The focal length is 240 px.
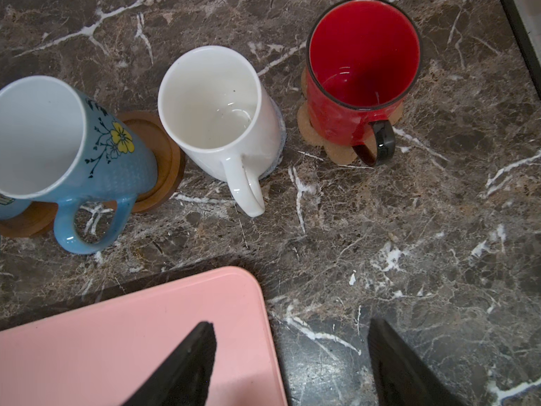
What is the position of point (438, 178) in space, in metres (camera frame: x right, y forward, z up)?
(0.184, 0.240, 0.025)

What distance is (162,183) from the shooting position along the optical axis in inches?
10.76

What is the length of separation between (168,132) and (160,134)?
0.363 ft

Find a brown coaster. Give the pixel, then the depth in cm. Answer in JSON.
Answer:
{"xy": [29, 217], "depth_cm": 29.2}

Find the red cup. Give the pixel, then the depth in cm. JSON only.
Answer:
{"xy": [360, 85], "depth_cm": 24.4}

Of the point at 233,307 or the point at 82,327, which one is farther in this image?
the point at 82,327

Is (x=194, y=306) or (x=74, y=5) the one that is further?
(x=74, y=5)

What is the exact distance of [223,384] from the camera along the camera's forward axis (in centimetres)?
24.8

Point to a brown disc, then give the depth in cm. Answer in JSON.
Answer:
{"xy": [164, 164], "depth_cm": 27.6}

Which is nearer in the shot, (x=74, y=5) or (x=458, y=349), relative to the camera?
(x=458, y=349)

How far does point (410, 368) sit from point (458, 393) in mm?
249

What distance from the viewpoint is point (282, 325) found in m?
0.248

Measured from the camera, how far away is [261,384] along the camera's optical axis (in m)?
0.242

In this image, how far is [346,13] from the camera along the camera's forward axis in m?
0.183

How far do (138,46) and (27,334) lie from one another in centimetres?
33.1

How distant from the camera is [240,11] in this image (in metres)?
0.296

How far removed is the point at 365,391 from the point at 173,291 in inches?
8.61

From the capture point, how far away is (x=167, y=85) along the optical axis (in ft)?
0.626

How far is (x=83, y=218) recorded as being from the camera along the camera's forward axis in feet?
0.963

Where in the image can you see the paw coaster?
[311,130]

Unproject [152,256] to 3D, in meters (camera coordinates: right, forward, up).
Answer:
(-0.129, 0.277, -0.055)
